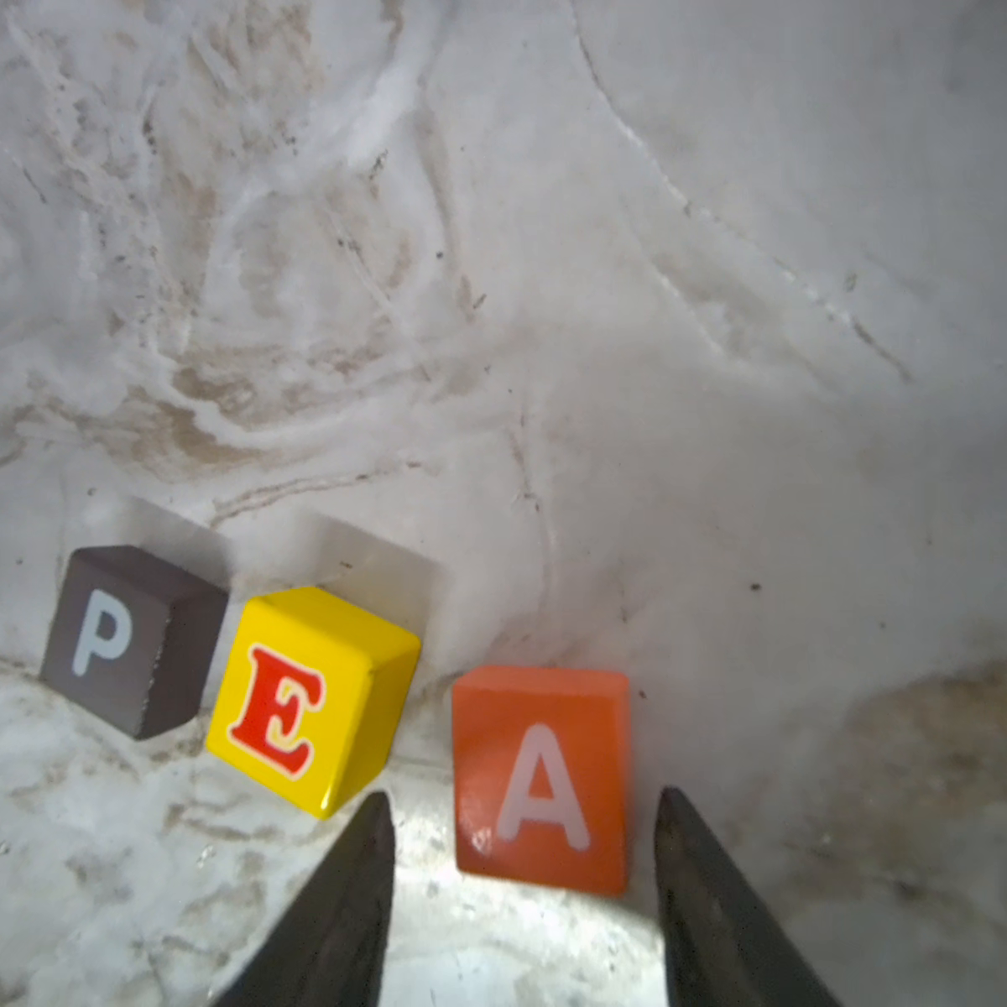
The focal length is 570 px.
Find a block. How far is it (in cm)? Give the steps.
Location: (540, 722)
Endpoints: (455, 780), (629, 780)
Span in the image = 629 - 455 = 174 px
Physical span ≈ 2.9 cm
Depth = focal length · physical span / span in the image = 570 · 2.9 / 174 = 9.5 cm
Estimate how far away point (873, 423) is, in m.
0.094
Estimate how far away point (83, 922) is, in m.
0.136
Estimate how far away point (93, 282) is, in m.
0.141
